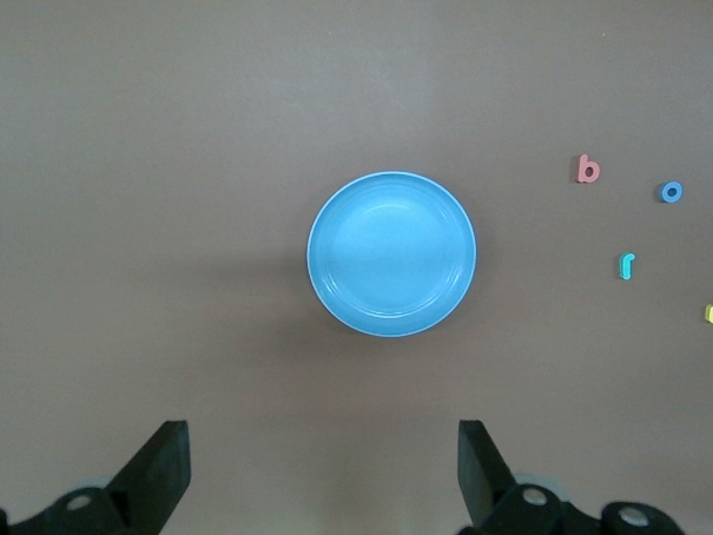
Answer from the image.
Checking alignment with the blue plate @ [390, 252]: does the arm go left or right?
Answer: Right.
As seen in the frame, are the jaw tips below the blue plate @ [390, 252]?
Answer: Yes.
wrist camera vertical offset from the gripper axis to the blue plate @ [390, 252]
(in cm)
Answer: 3.4 cm up.
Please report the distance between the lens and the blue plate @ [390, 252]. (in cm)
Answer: About 54.9 cm.
